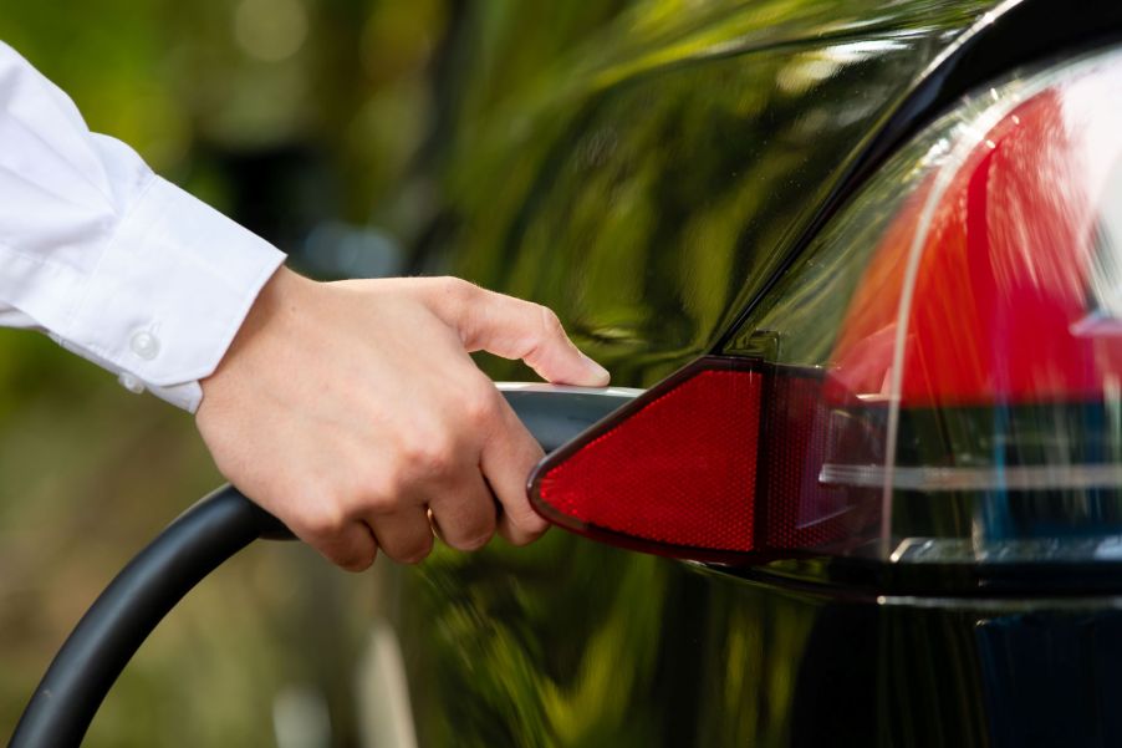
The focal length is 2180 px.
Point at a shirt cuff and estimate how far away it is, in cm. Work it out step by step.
Location: (169, 293)
Edge pixels: (122, 382), (219, 213)
Size in the image = √((219 - 122)² + (382 - 213)²) = 195 px
Physical size ≈ 8.0 cm
Distance = focal length · physical size / size in the image = 2180 · 8.0 / 195 = 89.4 cm
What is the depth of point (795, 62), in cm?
91.2
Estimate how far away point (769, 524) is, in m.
0.83
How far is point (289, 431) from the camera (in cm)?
88.0
